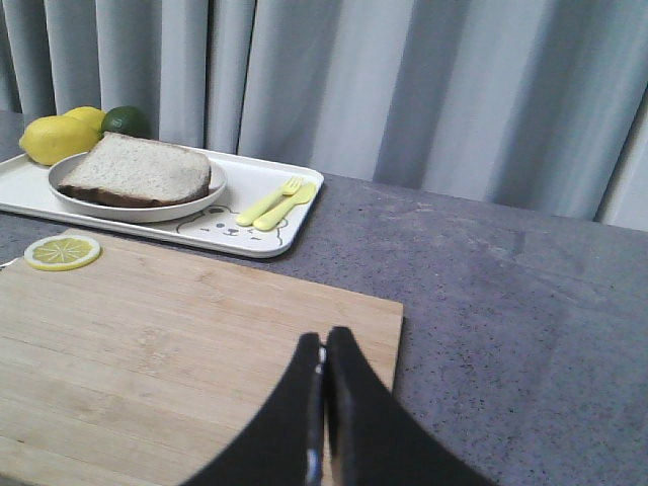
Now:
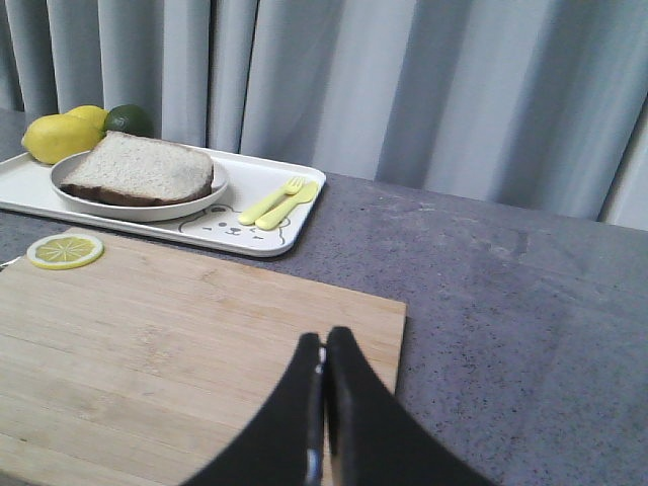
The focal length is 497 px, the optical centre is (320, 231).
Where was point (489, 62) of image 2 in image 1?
[486, 62]
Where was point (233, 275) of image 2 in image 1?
[230, 276]
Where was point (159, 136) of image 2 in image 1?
[156, 137]
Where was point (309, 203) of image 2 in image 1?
[307, 203]
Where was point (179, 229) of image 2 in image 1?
[177, 230]
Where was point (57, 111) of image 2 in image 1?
[54, 113]
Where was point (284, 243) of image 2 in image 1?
[281, 244]
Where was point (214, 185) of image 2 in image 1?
[211, 186]
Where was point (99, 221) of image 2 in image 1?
[97, 222]
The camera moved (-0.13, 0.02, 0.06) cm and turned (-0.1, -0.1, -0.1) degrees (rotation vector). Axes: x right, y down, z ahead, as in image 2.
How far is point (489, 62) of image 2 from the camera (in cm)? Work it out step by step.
Same point in image 1: (486, 62)
Lens distortion: small
Corrected for the turn = (486, 62) rotated by (0.1, 0.1, 0.1) degrees = (487, 61)
Disparity in x = 487 - 489 = -2 px, too small to triangulate
Depth by eye ≈ 68.5 cm
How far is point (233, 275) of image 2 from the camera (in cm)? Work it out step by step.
Same point in image 1: (230, 276)
Lens distortion: small
Corrected for the turn = (230, 276) rotated by (0.1, 0.1, 0.1) degrees = (231, 275)
Disparity in x = 231 - 233 = -2 px, too small to triangulate
Depth by eye ≈ 44.0 cm
